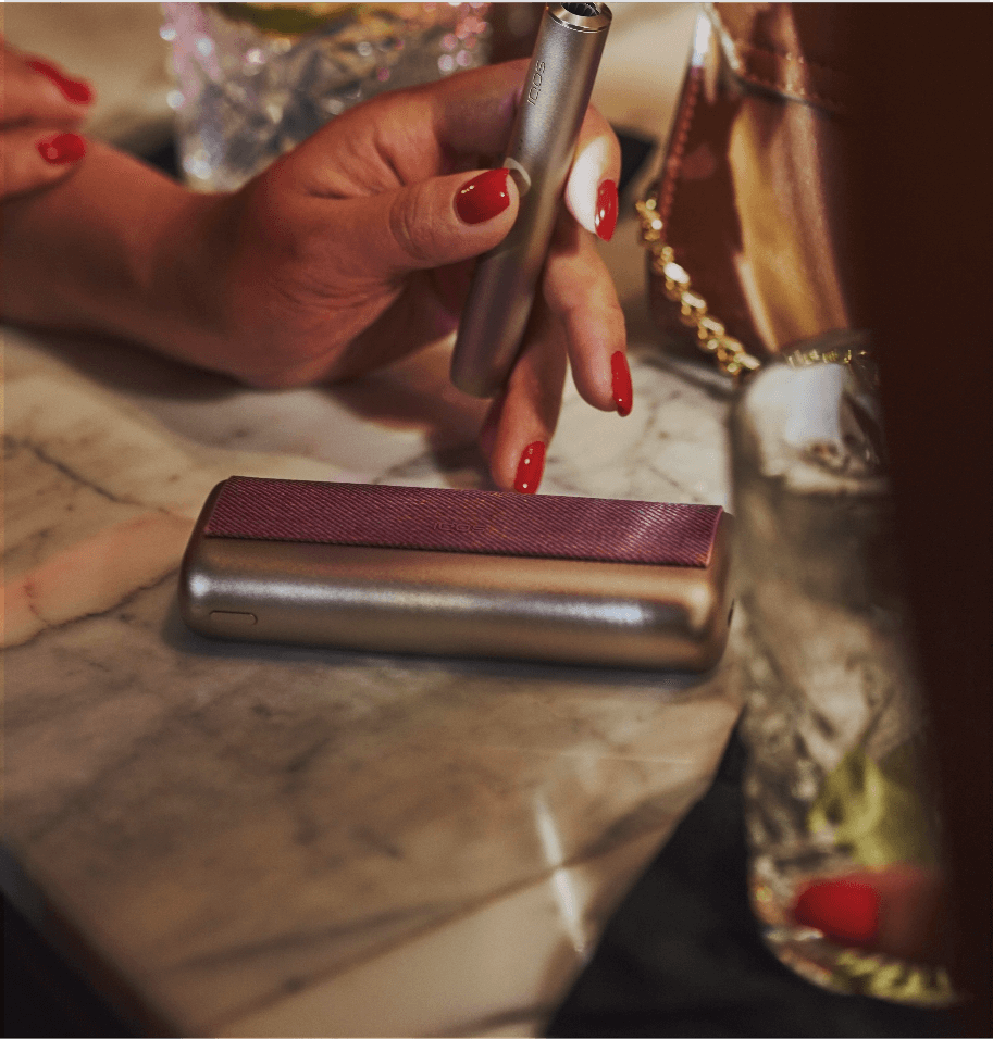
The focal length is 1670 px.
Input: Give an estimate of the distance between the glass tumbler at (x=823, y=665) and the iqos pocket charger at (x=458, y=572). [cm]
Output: I get 7.8 cm.
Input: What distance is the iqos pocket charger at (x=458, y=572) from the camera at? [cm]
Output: About 34.8 cm from the camera.
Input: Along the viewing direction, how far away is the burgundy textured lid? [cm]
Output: The camera is 35.9 cm from the burgundy textured lid.
